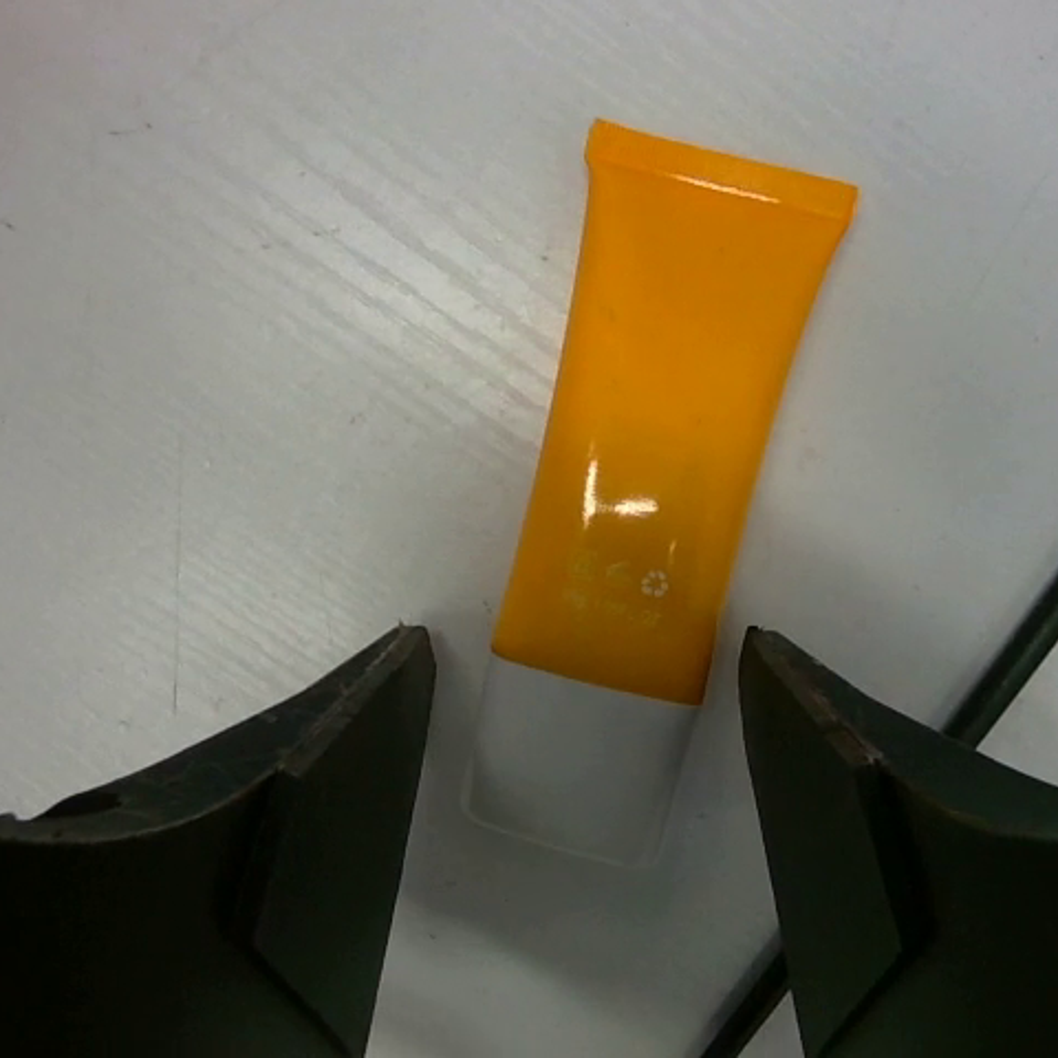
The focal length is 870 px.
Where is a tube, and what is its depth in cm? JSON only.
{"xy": [708, 247], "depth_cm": 13.7}
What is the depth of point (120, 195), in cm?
14.8
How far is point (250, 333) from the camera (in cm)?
14.9
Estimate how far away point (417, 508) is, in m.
0.150
